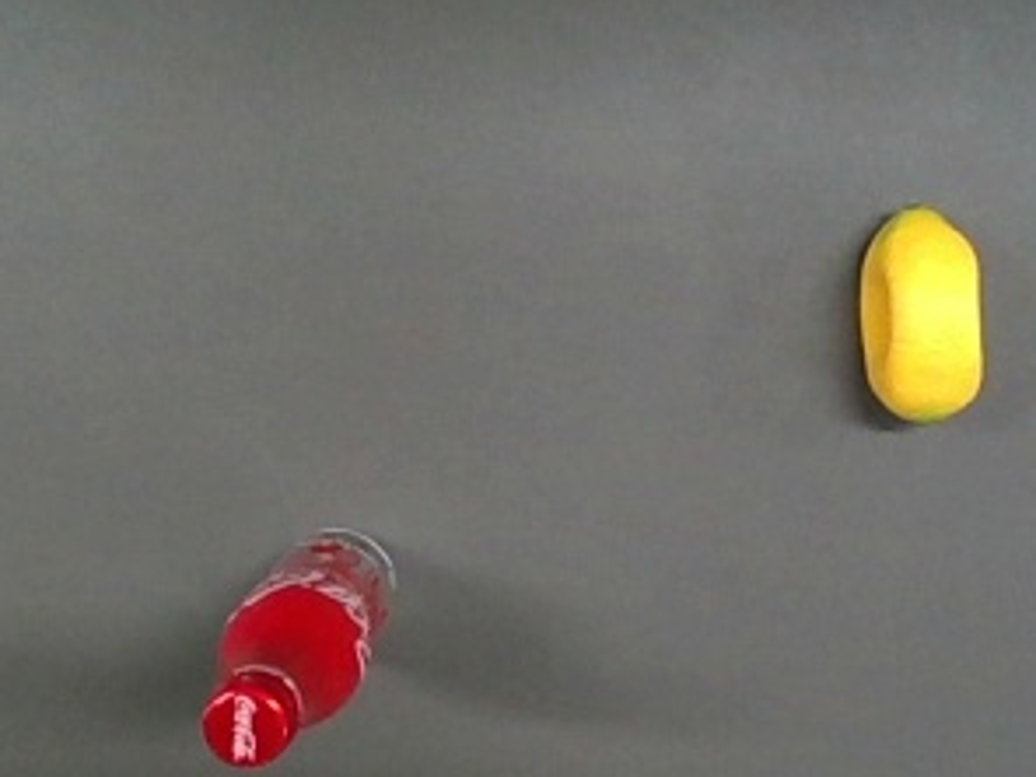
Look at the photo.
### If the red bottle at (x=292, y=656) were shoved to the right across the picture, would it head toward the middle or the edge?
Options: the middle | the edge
the middle

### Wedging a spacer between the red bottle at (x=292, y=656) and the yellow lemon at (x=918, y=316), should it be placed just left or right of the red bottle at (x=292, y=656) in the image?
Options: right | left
right

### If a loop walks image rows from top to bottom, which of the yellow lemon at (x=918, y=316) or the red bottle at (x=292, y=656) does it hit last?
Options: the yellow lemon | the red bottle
the red bottle

